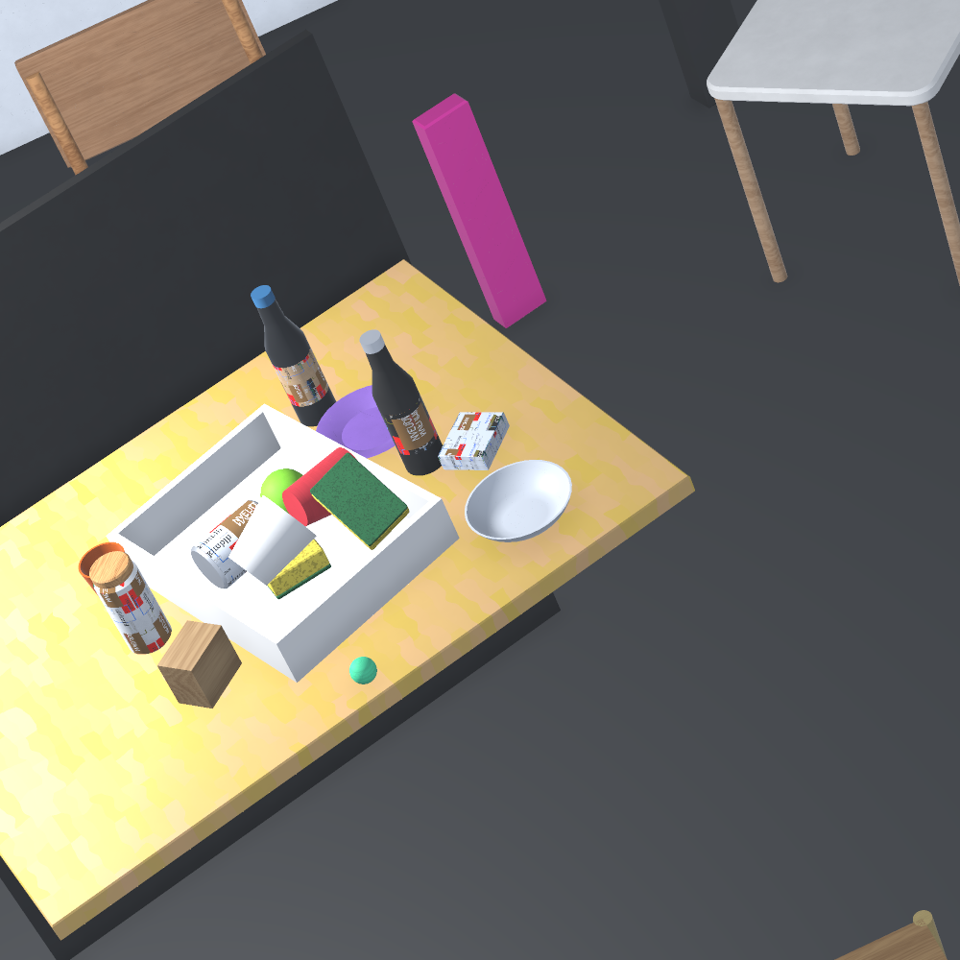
**Say the depth of the bowl at pixel (518, 500). Give it in feet. A rough figure will do.**
12 ft

**The spot at pixel (155, 200) — depth, in feet? A rough figure will do.**
13 ft

**Estimate depth: the block at pixel (200, 664). Give it in feet. A rough figure will do.**
12 ft

**Estimate how far from the lens the cup at pixel (270, 541) is. Give it in feet. A rough figure will do.**
12 ft

**what depth is the ball at pixel (363, 670) at
Give it in feet. A rough figure will do.**
11 ft

**Need to know the nearer one: the spot at pixel (914, 735) or the spot at pixel (217, 701).**
the spot at pixel (217, 701)

**How far away does the spot at pixel (540, 507) sit from the point where this was shot, in feet? A rough figure will do.**
12 ft

**So how far is the bowl at pixel (518, 500) from the cup at pixel (270, 541), in feet? A rough figure will do.**
1 ft

